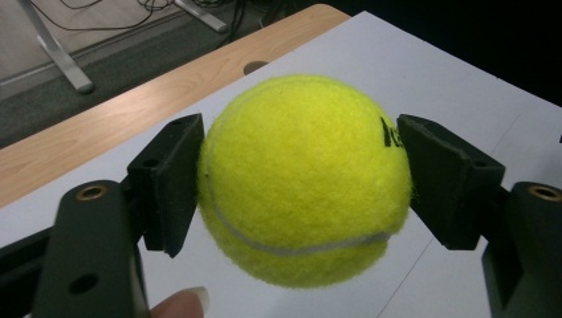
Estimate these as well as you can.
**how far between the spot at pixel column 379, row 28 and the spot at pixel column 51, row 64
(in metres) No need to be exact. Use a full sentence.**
The spot at pixel column 379, row 28 and the spot at pixel column 51, row 64 are 1.62 m apart.

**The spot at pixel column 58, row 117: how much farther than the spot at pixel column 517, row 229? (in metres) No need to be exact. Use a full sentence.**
The depth gap between the spot at pixel column 517, row 229 and the farther spot at pixel column 58, row 117 is 1.15 m.

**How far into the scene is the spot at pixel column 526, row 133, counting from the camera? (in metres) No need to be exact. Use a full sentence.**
The spot at pixel column 526, row 133 appears at a camera distance of 0.37 m.

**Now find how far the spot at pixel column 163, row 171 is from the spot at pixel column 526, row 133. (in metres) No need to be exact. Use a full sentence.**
The spot at pixel column 526, row 133 and the spot at pixel column 163, row 171 sit about 0.47 m from each other.

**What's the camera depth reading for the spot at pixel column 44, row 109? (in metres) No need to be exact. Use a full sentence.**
The camera sees the spot at pixel column 44, row 109 at a depth of 1.24 m.

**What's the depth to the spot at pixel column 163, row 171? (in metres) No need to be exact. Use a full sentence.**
The spot at pixel column 163, row 171 sits 0.07 m from the camera.

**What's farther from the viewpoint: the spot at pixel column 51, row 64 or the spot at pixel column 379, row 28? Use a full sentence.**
Checking the spot at pixel column 51, row 64 against the spot at pixel column 379, row 28, the farther from the camera turns out to be the spot at pixel column 51, row 64.

